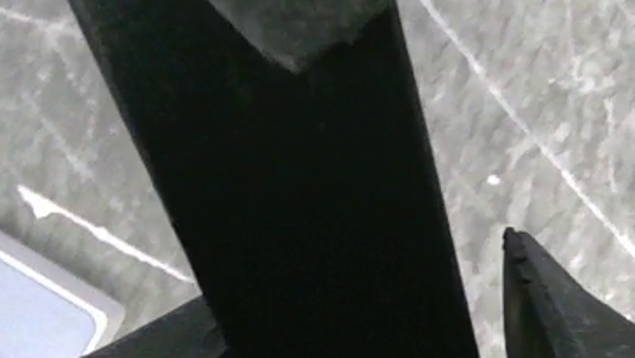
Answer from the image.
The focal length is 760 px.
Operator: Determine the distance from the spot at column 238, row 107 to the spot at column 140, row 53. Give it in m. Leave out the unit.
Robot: 0.010
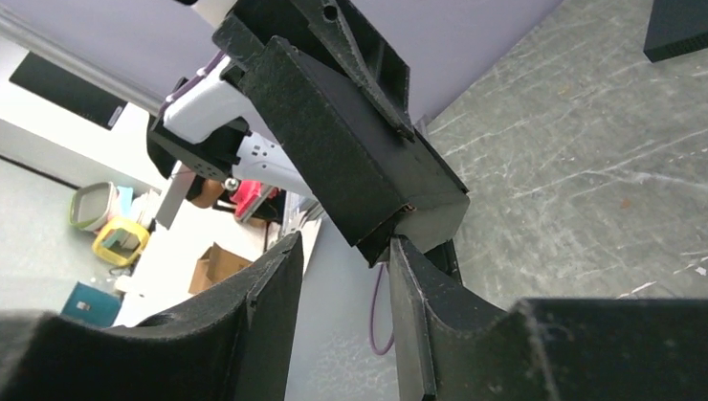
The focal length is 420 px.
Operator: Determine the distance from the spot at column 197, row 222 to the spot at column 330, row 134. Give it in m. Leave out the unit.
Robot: 3.363
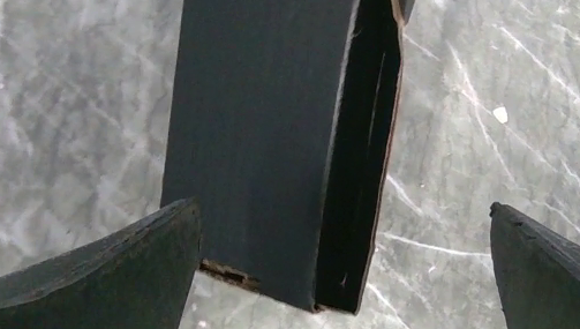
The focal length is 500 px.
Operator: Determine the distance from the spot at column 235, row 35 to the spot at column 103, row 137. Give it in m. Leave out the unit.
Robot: 0.114
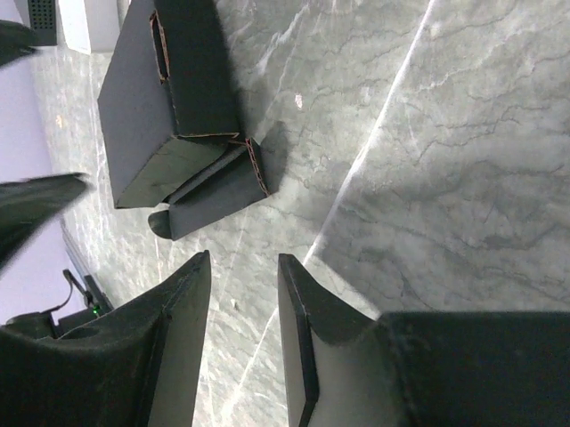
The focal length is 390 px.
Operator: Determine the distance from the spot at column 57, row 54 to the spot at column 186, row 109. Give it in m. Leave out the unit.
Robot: 0.389
